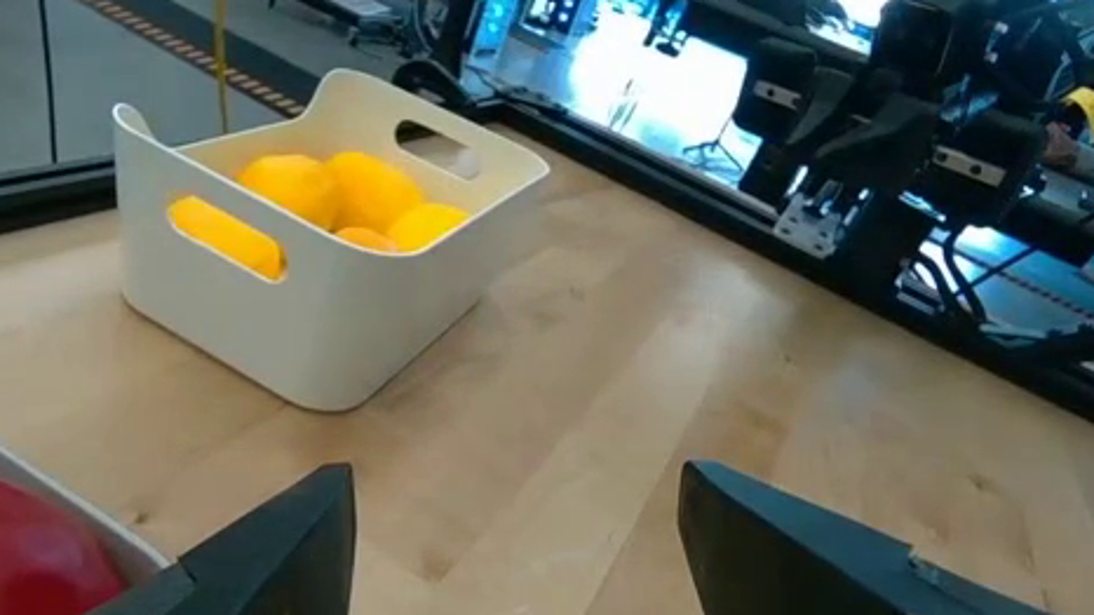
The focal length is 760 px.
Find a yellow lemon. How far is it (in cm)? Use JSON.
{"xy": [289, 179], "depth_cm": 37.3}
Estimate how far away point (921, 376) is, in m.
0.558
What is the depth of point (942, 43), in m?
0.453
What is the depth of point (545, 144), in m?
0.735
